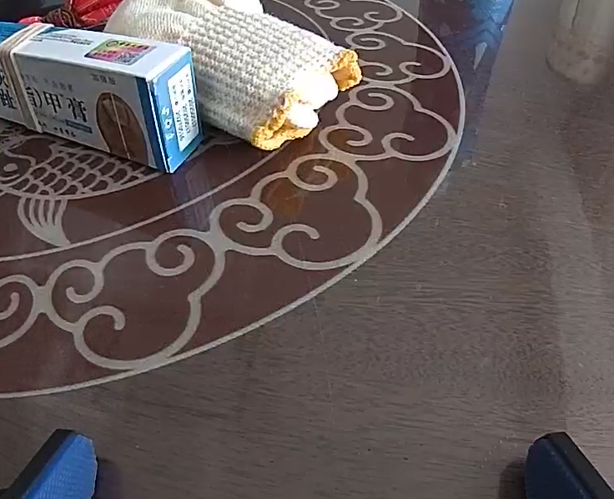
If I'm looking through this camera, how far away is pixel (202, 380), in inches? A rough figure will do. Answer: 5 in
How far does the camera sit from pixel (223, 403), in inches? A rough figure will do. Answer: 5 in
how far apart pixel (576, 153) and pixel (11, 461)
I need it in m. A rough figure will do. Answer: 0.22 m
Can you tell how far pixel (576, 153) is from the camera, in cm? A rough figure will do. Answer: 18 cm
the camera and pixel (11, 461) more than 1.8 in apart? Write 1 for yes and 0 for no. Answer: 1
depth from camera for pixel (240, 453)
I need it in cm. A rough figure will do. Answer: 11 cm
